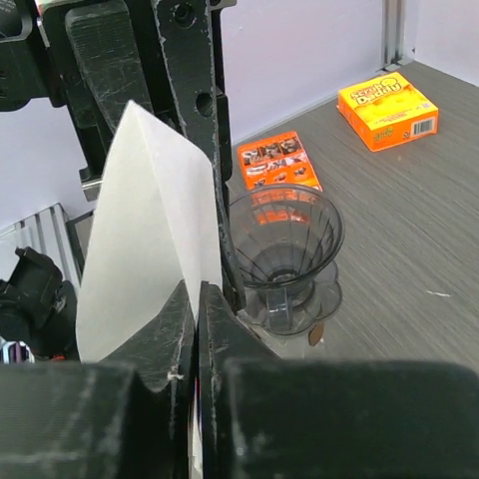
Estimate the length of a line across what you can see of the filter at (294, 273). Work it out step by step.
Actual size ~ 11.7 cm
Edge pixels: (279, 185), (305, 329)
Apparent size = sqrt((305 - 279)**2 + (329 - 185)**2) = 146 px
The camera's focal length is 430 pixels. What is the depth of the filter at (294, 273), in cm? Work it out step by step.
Distance = focal length * actual size / apparent size = 430 * 11.7 / 146 = 34.5 cm
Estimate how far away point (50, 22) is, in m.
0.157
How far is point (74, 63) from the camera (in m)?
0.168
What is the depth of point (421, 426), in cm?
3.1
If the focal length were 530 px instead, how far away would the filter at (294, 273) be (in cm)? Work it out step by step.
Distance = focal length * actual size / apparent size = 530 * 11.7 / 146 = 42.5 cm
